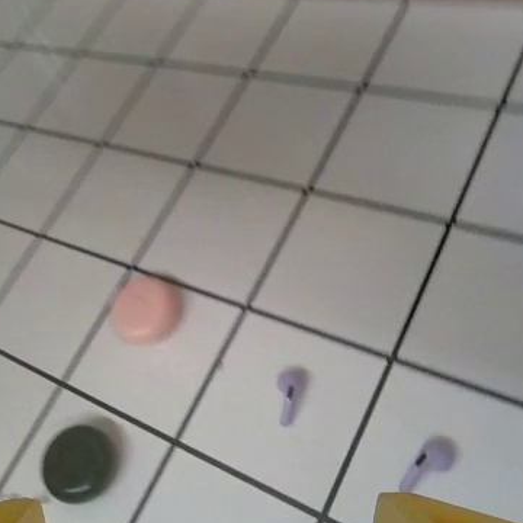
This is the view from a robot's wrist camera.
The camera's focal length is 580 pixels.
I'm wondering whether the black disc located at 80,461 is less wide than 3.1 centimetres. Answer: Nope
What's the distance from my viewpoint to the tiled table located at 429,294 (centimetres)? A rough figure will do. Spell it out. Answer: Thirty-five centimetres
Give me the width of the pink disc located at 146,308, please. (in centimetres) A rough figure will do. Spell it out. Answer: Five centimetres
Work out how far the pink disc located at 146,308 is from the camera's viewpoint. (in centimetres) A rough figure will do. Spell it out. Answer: Thirty-nine centimetres
